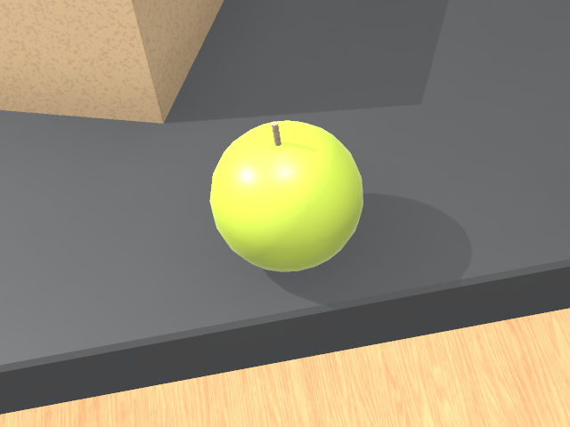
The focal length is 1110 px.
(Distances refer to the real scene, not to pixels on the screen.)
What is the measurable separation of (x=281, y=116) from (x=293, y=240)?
116 millimetres

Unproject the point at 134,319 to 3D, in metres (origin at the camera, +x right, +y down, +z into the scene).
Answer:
(-0.059, 0.042, 0.441)

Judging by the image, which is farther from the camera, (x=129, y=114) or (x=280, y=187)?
(x=129, y=114)

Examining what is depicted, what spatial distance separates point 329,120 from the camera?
1.678 ft

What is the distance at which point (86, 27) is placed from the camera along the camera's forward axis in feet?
1.617

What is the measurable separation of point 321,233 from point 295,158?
0.097 ft

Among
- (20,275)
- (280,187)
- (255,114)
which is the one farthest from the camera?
(255,114)

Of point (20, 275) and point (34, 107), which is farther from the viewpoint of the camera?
point (34, 107)

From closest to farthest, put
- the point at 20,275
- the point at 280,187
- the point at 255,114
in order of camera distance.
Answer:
the point at 280,187
the point at 20,275
the point at 255,114

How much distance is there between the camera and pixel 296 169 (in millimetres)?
413

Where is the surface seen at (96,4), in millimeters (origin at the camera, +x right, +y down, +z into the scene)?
(-81, -90, 482)

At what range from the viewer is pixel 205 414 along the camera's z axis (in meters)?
1.213

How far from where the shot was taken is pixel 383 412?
1.188 meters

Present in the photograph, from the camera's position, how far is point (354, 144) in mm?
498

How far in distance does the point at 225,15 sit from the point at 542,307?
234 mm

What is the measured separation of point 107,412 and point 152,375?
31.95 inches

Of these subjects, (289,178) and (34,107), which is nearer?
(289,178)

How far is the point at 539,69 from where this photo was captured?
519mm

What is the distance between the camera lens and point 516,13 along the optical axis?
21.70 inches

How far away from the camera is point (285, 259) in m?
0.422

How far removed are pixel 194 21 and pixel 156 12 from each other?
0.164ft

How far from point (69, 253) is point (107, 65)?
9.2 cm

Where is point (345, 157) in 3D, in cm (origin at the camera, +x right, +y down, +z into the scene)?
(2.3, -2.2, 42.6)
